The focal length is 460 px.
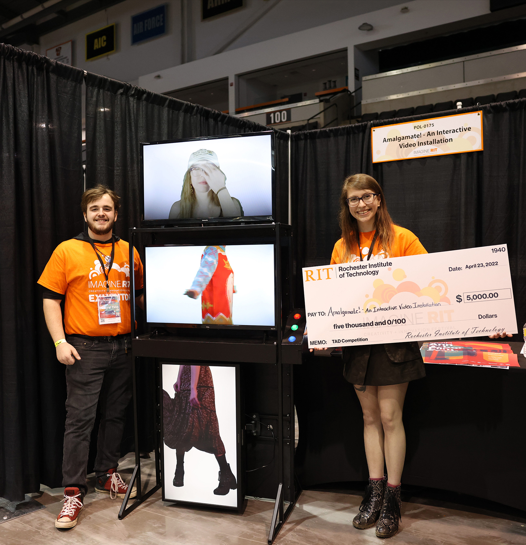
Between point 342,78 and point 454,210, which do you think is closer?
point 454,210

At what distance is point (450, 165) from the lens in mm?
3152

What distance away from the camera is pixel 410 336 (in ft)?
6.34

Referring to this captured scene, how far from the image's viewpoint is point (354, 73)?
26.1 ft

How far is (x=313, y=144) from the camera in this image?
3.59 m

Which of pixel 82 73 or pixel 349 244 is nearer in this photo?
pixel 349 244

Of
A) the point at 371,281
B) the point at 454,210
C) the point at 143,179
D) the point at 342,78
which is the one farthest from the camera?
the point at 342,78

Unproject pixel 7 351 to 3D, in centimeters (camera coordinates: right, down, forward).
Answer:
(-126, 39, 226)

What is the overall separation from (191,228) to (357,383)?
1053 mm

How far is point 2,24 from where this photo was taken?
10.4 m

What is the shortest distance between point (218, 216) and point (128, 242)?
651 millimetres

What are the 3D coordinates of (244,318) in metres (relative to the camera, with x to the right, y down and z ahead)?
(-0.09, 0.22, 2.18)

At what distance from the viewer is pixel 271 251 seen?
2.13 m

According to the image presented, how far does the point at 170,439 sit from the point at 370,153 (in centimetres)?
239

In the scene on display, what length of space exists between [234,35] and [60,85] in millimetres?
7427

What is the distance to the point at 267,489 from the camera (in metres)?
2.43

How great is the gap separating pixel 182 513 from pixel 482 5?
24.5 feet

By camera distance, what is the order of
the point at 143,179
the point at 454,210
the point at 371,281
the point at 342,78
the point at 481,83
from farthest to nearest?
the point at 342,78 > the point at 481,83 > the point at 454,210 > the point at 143,179 > the point at 371,281

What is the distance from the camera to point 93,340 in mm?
2328

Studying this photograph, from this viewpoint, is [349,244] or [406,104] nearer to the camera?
[349,244]

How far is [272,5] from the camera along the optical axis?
27.8 ft

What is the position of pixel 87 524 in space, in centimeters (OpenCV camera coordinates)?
(-84, 121, 220)

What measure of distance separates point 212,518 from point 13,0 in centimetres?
1132
